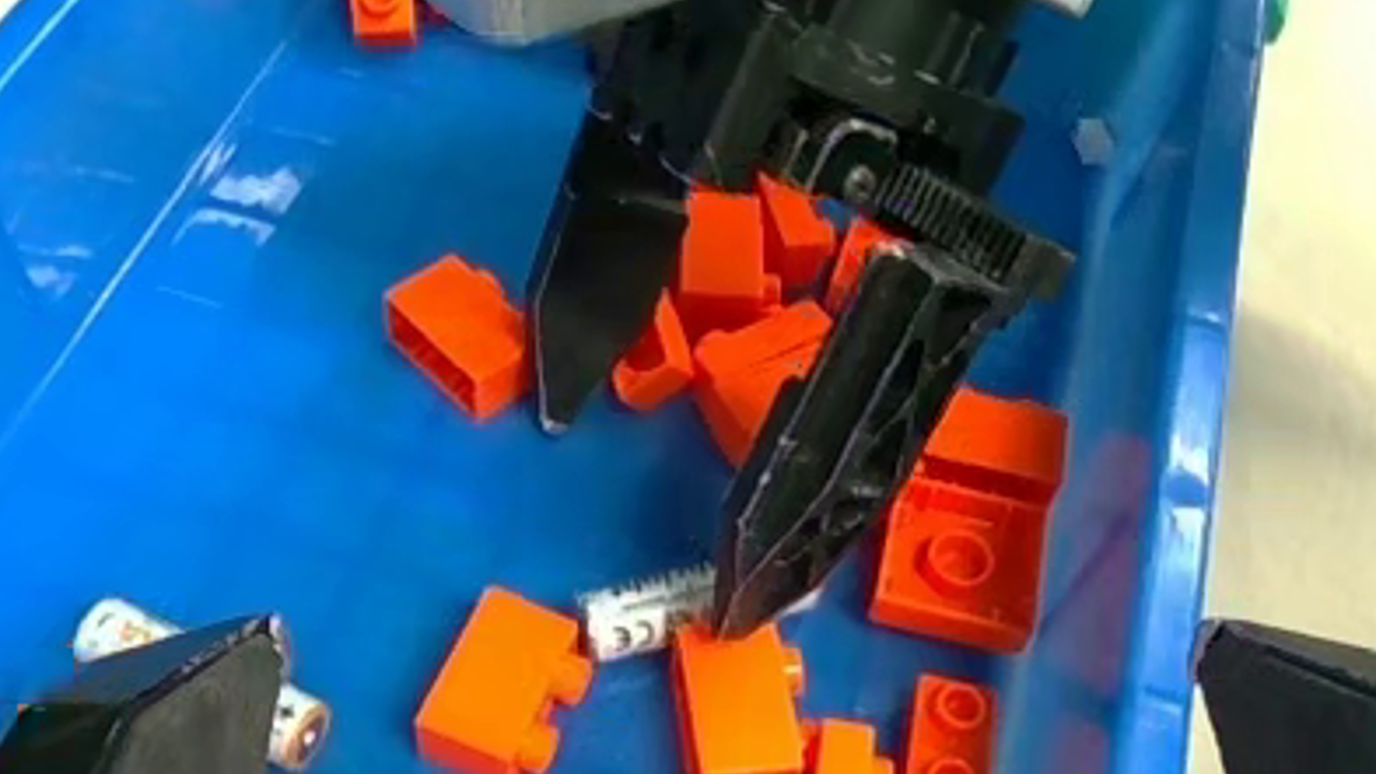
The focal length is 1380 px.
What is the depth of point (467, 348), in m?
0.269
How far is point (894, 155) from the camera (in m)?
0.195
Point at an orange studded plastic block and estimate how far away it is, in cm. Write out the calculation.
Position in the image: (512, 663)
Edges: (447, 663), (547, 713)
Span in pixels = sqrt((547 - 447)^2 + (713 - 663)^2) = 112 px
True span: about 1.9 cm
Depth = focal length * true span / span in pixels = 1380 * 1.9 / 112 = 23.4 cm
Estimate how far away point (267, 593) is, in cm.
25.2
